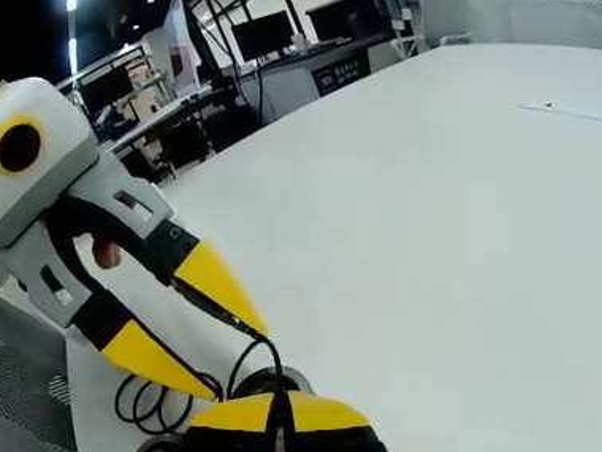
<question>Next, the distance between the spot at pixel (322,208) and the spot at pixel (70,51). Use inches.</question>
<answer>192.8</answer>
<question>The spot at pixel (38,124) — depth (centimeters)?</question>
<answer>11.0</answer>
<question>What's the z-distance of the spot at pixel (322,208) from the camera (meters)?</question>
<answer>0.306</answer>
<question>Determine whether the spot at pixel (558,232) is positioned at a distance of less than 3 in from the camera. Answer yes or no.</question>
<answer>no</answer>
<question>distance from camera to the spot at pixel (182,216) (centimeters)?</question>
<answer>40.9</answer>
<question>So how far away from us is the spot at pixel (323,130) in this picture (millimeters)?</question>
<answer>499</answer>
